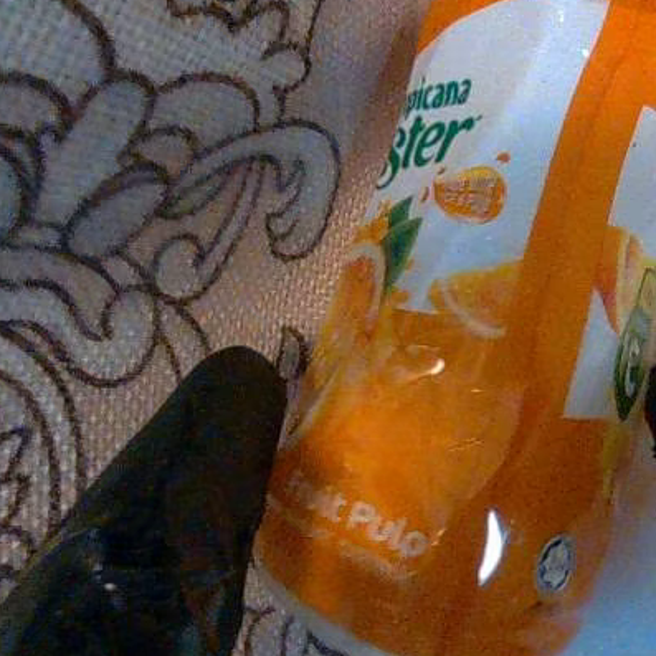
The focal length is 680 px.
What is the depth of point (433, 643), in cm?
8.4
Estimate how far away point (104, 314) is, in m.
0.09
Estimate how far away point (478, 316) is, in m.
0.09
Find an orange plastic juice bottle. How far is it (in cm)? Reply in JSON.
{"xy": [509, 332], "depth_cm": 8.8}
